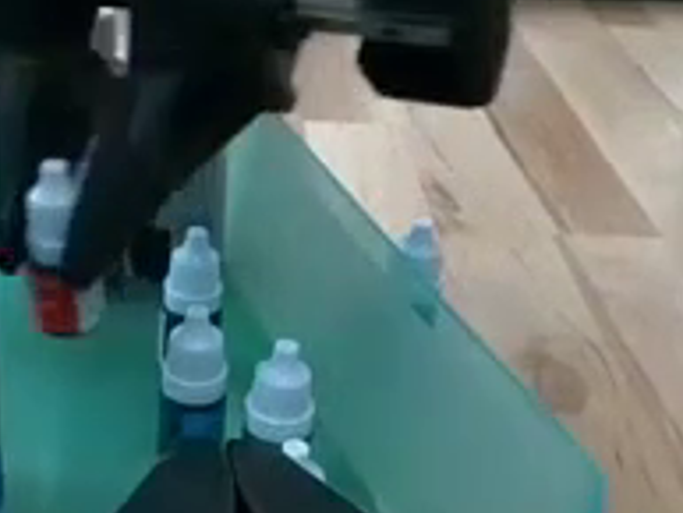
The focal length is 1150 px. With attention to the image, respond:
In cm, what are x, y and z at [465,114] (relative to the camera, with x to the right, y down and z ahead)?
(5.5, -6.7, 56.6)

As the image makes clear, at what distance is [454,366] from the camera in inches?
10.74

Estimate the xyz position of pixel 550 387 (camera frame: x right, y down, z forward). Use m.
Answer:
(0.063, 0.042, 0.376)

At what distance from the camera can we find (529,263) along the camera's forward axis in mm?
445

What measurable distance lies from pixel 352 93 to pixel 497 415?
0.34 metres

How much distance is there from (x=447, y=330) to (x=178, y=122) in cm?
8.4

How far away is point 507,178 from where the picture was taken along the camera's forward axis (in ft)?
1.67

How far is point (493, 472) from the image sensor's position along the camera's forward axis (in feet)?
0.84

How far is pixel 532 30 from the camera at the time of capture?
687 mm

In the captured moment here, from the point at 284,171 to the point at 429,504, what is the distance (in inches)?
4.92

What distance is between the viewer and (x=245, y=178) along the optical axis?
38.8 centimetres

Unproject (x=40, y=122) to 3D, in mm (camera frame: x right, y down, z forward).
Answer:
(-79, -35, 294)

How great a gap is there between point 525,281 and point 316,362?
0.12m

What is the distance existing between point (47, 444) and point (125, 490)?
0.03 metres

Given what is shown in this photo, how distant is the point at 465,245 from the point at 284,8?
188mm

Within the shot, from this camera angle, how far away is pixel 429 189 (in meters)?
0.49

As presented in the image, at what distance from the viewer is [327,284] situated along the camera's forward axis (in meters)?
0.33

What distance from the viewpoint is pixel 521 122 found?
563 mm
